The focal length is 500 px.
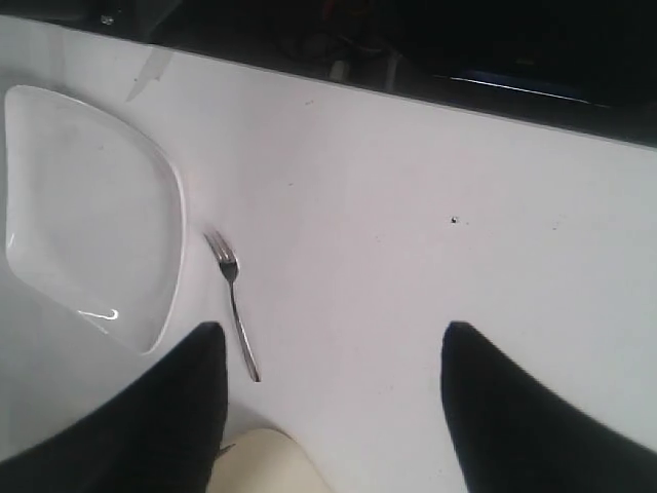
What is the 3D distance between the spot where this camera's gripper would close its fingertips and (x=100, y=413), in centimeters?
5.5

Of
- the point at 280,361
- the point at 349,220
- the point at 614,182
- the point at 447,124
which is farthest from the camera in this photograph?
the point at 280,361

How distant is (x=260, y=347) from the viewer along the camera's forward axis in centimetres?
48.9

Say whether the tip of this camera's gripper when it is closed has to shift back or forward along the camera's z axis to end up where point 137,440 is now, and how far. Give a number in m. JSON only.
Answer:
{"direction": "back", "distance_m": 0.048}

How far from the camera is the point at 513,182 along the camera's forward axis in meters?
0.337

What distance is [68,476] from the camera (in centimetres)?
6.2

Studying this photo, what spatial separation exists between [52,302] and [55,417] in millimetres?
201

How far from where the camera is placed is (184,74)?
438 mm

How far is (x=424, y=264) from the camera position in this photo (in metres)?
0.380

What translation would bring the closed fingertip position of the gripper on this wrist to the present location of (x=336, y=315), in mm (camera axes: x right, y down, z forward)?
(6, 47, 312)

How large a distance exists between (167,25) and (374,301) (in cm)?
30.3

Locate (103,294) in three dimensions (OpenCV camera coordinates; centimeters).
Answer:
(-25.2, 7.9, 57.3)

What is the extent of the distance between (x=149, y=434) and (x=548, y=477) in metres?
0.056

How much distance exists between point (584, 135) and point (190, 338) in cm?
28.8

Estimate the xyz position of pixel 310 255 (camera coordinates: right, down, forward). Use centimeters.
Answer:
(-1.4, 2.7, 42.7)

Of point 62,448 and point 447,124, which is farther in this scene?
point 447,124

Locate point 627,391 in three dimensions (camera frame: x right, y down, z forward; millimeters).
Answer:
(199, 111, 338)

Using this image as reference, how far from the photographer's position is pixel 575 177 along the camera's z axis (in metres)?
0.319

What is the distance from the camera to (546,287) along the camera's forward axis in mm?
344

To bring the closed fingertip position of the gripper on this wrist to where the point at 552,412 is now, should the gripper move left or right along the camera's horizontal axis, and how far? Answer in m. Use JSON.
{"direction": "right", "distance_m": 0.033}

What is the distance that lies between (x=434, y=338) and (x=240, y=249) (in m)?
0.187

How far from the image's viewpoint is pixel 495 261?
35.6 centimetres

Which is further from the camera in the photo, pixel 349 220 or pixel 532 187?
pixel 349 220

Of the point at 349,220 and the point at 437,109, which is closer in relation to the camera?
the point at 437,109

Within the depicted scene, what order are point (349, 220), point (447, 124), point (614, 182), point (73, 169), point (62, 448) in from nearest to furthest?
1. point (62, 448)
2. point (614, 182)
3. point (447, 124)
4. point (349, 220)
5. point (73, 169)

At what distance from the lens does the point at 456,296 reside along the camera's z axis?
37.6 centimetres

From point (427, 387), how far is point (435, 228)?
13.5cm
